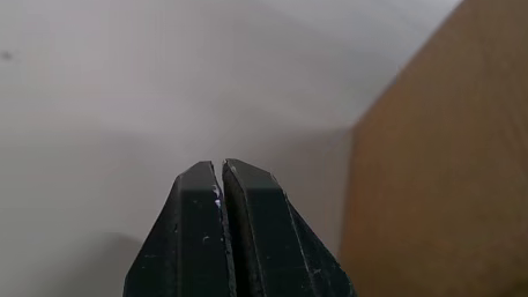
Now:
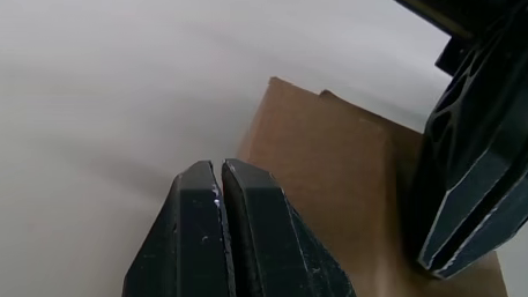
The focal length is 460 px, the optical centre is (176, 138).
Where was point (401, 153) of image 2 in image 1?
moved
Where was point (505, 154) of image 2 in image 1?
out of view
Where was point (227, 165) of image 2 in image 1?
on the gripper
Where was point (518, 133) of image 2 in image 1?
out of view
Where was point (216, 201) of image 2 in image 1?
on the gripper
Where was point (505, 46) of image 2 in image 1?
moved
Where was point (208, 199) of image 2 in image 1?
on the gripper
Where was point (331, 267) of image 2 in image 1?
on the gripper
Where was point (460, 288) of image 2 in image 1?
out of view
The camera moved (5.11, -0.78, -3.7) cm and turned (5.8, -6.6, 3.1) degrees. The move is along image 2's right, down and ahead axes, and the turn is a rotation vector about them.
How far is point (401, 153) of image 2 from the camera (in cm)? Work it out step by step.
Same point in image 1: it moved, so can't triangulate
Depth ≈ 12.6 cm
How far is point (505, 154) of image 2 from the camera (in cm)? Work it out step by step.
Same point in image 1: out of view, so can't triangulate
Depth ≈ 9.3 cm
